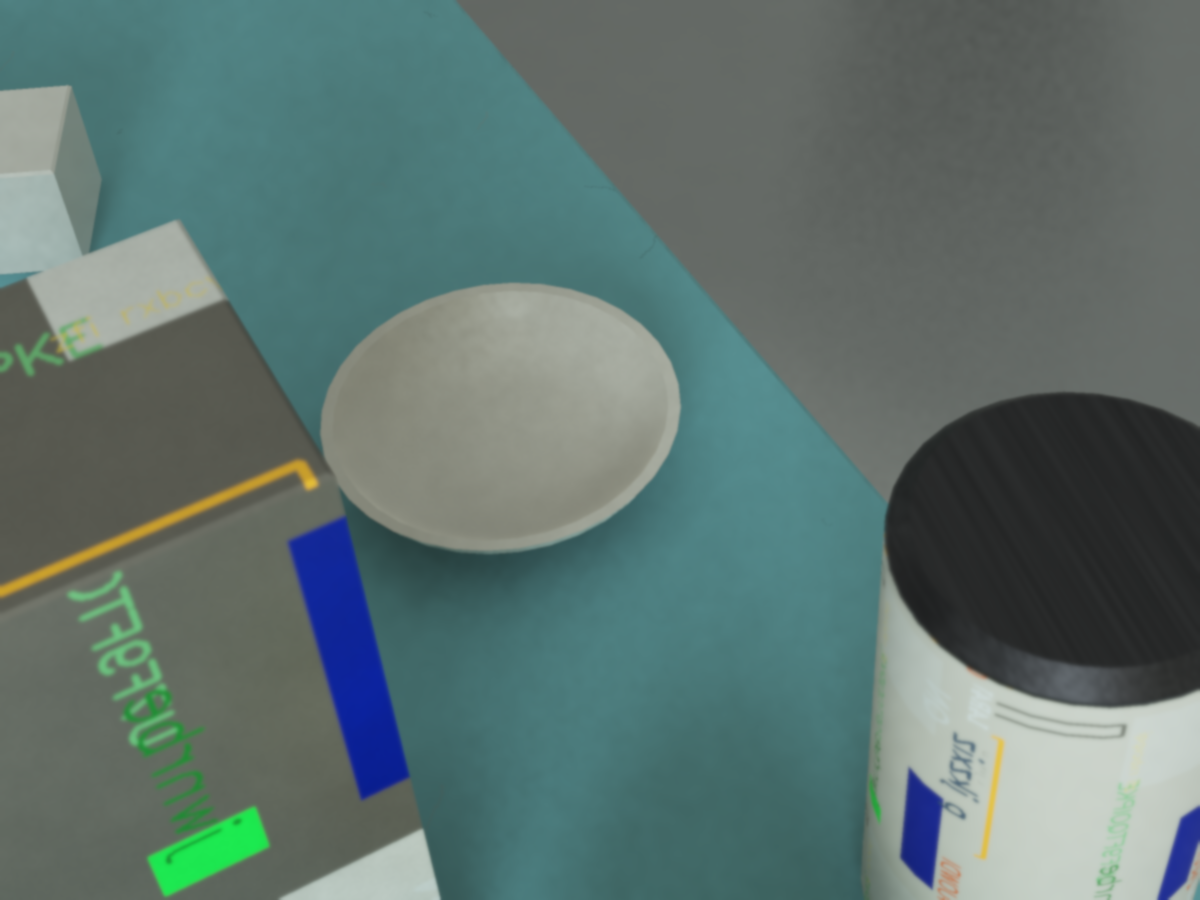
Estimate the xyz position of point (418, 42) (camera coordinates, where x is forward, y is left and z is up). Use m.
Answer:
(0.629, 0.056, 0.126)

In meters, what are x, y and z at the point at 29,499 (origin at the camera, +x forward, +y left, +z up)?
(0.289, 0.081, -0.007)

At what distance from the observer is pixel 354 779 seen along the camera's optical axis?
13.42 inches

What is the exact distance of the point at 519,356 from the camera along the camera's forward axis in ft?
1.732

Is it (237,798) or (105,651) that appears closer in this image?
(105,651)

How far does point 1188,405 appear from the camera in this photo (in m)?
1.536

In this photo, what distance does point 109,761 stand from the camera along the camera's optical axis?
306 millimetres

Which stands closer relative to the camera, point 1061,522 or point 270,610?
point 270,610

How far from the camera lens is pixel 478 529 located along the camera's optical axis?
49.3cm

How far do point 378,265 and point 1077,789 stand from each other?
0.289 metres

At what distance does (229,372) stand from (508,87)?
1.064 feet

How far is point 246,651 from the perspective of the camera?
0.305m

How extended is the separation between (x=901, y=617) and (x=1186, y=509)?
1.97 inches

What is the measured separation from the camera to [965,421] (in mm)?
350

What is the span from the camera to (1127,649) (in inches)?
12.46

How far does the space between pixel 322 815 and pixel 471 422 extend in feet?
0.614

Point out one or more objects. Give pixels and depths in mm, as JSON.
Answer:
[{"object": "bowl", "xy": [500, 417], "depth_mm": 517}]

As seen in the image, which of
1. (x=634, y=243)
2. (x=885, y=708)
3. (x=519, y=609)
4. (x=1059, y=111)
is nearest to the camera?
(x=885, y=708)
